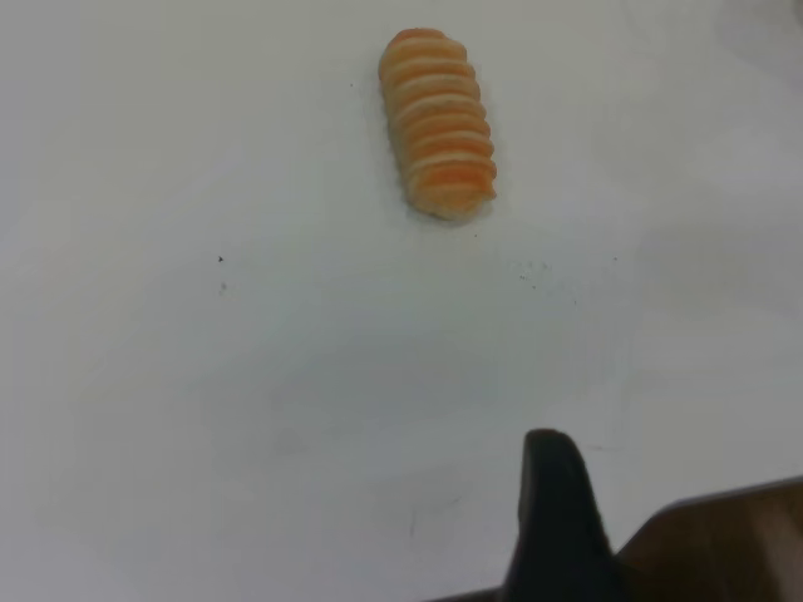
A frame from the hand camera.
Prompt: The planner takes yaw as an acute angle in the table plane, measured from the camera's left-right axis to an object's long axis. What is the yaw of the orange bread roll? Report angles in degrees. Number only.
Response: 81

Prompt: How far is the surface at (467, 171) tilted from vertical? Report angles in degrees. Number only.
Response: 67

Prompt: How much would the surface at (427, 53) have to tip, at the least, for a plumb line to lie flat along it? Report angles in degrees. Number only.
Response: 82

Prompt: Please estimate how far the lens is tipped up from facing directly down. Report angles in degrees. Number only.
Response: 27

